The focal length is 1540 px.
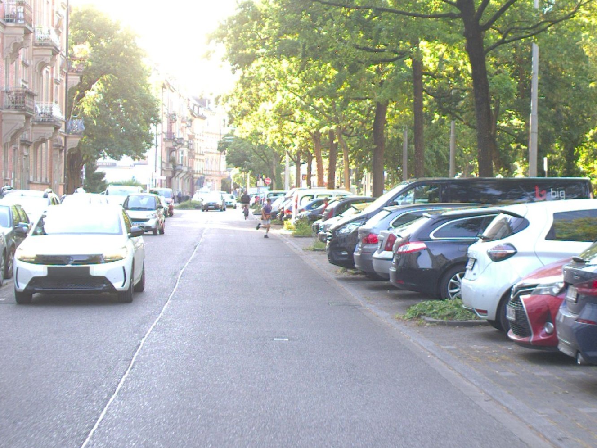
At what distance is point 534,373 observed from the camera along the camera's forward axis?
14.2 m

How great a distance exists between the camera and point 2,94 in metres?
55.5

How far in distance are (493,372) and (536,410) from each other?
257cm

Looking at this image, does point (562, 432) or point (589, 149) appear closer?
point (562, 432)

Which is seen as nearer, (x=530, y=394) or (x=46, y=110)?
(x=530, y=394)

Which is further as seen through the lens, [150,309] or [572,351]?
[150,309]

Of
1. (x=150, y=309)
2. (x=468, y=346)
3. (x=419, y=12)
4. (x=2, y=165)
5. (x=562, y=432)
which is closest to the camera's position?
(x=562, y=432)

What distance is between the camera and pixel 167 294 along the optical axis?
2487 centimetres

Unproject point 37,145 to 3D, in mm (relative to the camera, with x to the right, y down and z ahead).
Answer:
(-12074, -3614, 71484)

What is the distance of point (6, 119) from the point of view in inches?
2472

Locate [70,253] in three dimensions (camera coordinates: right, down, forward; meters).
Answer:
(-3.23, 0.41, 21.96)

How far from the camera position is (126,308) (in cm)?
2168

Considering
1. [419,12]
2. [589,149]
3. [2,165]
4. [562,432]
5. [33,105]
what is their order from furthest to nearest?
[589,149] → [33,105] → [2,165] → [419,12] → [562,432]

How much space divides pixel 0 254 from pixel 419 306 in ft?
22.1

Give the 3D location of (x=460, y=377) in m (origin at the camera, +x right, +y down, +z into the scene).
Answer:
(1.47, 1.38, 13.99)

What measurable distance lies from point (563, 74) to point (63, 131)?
80.4ft

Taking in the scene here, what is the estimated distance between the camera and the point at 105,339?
666 inches

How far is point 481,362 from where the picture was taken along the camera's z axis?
15.1m

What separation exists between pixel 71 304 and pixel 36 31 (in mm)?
44497

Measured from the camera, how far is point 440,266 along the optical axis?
71.5 feet

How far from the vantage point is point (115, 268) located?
2200cm

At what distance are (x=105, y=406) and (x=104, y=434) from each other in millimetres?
1334

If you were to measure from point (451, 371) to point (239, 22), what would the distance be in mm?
44941
